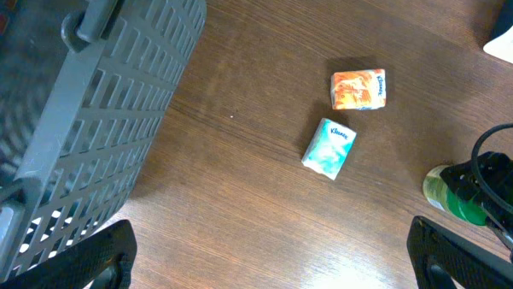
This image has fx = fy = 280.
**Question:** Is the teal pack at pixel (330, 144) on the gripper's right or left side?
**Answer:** Right.

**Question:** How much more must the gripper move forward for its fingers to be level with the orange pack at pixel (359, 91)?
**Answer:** Around 31.3 centimetres.

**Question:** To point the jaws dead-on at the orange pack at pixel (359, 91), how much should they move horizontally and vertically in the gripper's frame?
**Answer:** 12.2 centimetres to the right, 4.5 centimetres down.

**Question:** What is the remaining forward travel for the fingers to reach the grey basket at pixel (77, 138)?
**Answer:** Around 10.3 centimetres.

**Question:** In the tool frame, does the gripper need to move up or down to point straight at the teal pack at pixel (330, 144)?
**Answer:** Down.

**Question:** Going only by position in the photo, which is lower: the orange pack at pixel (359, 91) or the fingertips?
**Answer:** The fingertips.

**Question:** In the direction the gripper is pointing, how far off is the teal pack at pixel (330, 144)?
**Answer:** Around 27.6 centimetres.

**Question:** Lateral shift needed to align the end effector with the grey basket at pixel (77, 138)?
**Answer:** 13.9 centimetres to the left.

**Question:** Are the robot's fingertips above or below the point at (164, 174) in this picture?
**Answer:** Below.

